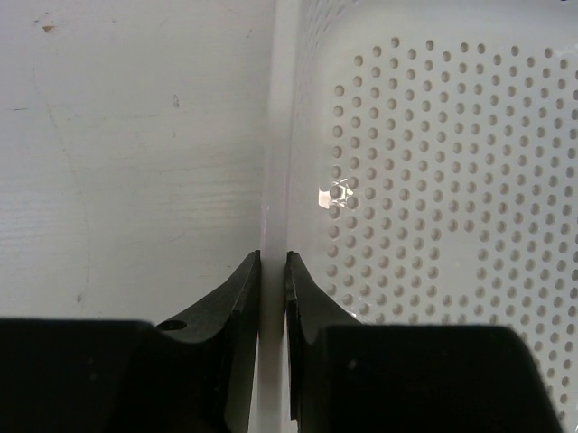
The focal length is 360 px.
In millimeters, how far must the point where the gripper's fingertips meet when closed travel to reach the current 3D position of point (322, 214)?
69

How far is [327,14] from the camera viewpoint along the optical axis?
19.8 cm

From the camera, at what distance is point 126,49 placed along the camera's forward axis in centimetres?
20.0

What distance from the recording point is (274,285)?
0.136 metres

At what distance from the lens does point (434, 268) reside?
0.216 meters

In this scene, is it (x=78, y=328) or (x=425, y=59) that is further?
(x=425, y=59)

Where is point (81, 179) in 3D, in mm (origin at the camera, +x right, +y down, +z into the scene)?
(-121, -25, 205)

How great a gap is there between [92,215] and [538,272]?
27.7 cm

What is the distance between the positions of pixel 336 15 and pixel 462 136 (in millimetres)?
103

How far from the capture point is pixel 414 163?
0.211 m

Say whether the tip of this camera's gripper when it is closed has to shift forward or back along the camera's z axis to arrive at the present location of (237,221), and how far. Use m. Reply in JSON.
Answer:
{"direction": "forward", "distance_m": 0.063}

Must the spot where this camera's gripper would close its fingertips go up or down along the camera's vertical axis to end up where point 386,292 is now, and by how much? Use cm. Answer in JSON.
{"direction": "down", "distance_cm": 2.7}

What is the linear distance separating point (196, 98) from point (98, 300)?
0.440 feet

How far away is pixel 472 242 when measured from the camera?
0.711ft

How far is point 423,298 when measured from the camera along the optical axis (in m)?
0.217

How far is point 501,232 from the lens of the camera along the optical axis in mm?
218

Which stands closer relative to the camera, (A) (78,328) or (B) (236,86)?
(A) (78,328)

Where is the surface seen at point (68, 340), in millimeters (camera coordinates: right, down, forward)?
(-20, 11, 32)

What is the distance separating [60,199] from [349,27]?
0.643ft

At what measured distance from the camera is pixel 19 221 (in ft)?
0.670

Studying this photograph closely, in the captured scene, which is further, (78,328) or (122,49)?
(122,49)

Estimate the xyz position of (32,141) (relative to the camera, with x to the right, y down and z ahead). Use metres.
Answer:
(-0.147, -0.046, 0.201)

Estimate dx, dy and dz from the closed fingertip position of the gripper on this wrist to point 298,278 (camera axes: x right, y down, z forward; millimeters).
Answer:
(9, 1, -38)

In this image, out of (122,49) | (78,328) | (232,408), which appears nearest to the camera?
(78,328)

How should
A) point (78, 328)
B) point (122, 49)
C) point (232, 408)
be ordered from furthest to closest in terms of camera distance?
point (122, 49) > point (232, 408) > point (78, 328)

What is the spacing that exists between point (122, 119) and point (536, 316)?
0.283m

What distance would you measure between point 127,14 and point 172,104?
5.5cm
